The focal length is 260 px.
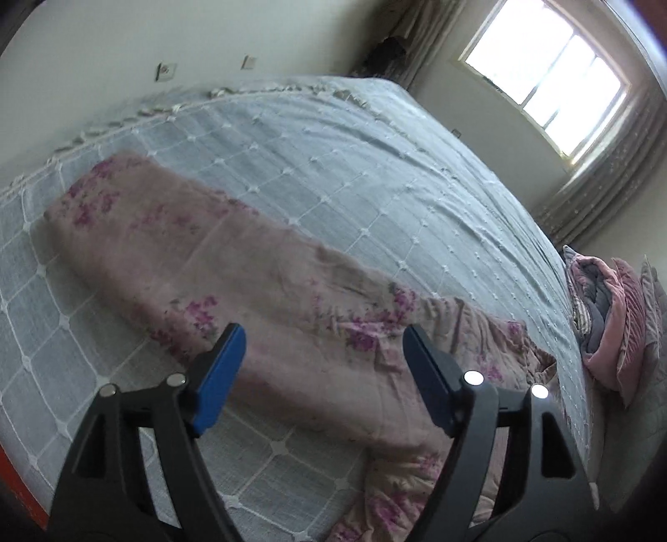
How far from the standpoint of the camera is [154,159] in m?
0.26

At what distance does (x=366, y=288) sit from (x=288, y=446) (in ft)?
0.57

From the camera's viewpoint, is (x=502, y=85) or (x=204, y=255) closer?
(x=204, y=255)

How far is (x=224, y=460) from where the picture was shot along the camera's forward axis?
0.15 m

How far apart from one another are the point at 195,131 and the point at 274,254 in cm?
25.4

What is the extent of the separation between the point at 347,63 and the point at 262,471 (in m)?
2.28

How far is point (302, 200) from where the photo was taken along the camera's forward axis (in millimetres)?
333

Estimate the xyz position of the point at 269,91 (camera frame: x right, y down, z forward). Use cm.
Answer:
(-12.0, -38.7, 47.7)

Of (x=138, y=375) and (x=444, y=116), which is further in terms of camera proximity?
(x=444, y=116)

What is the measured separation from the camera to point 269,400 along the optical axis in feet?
0.58

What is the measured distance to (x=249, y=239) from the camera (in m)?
0.24

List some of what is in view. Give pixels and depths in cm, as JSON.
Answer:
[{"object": "grey checked bedspread", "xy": [375, 175], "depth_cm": 45.2}, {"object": "padded floral jacket", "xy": [375, 367], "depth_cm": 21.2}]

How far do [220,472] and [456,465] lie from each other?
0.622 ft

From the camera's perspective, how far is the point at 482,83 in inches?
56.64

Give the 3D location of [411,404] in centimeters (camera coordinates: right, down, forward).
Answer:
(7.9, 12.7, 19.7)

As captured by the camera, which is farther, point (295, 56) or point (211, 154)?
point (295, 56)

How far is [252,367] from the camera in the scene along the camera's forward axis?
176 mm

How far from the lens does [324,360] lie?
0.681ft
